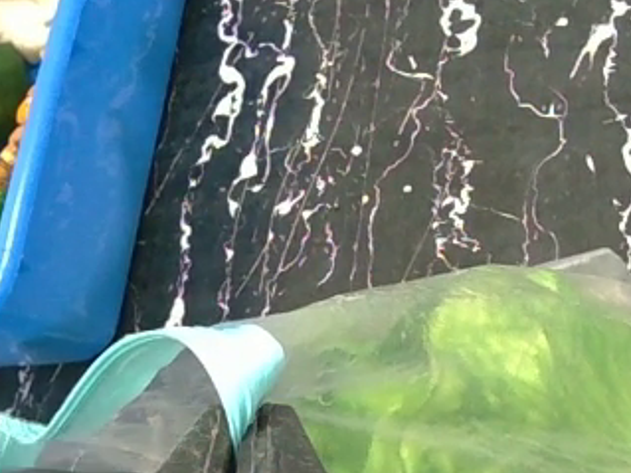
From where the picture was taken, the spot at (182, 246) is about 57.1 centimetres away.
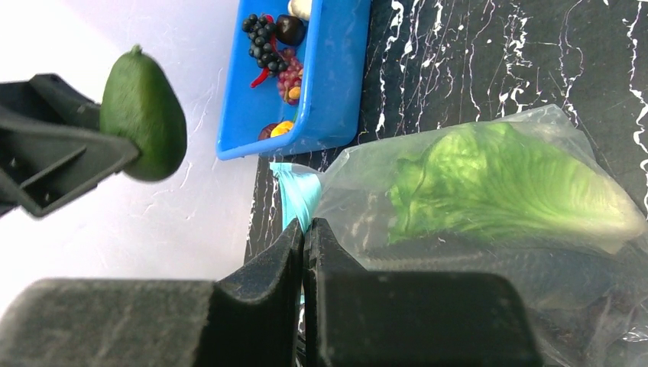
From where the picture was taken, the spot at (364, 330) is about 3.1 centimetres away.
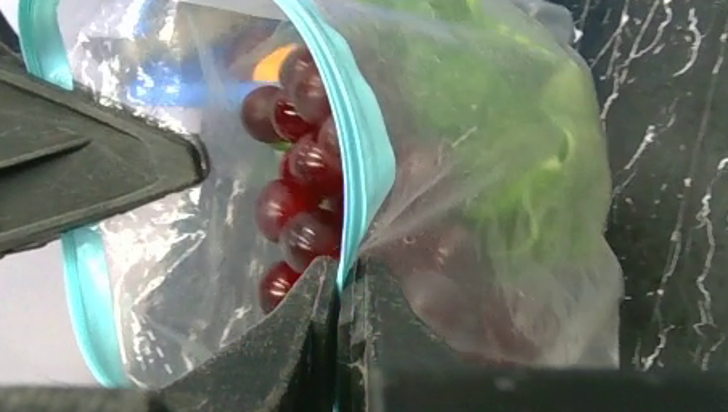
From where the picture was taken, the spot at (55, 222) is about 21.3 centimetres away.
